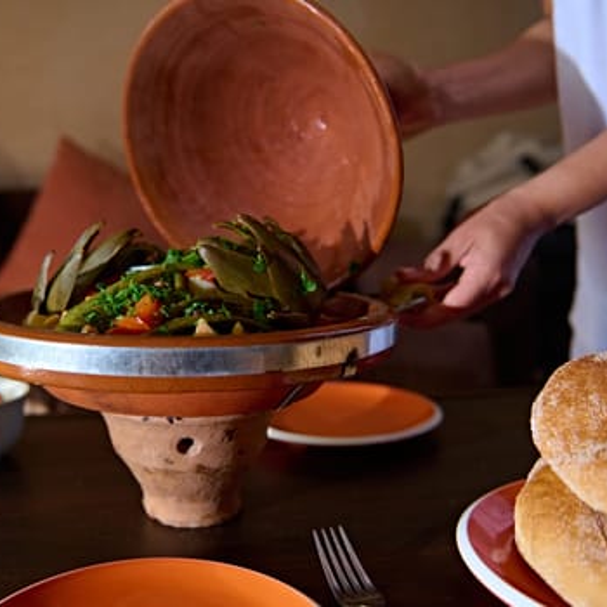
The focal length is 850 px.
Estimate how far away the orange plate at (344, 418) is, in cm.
115.9
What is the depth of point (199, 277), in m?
0.836
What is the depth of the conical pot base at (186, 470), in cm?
83.7
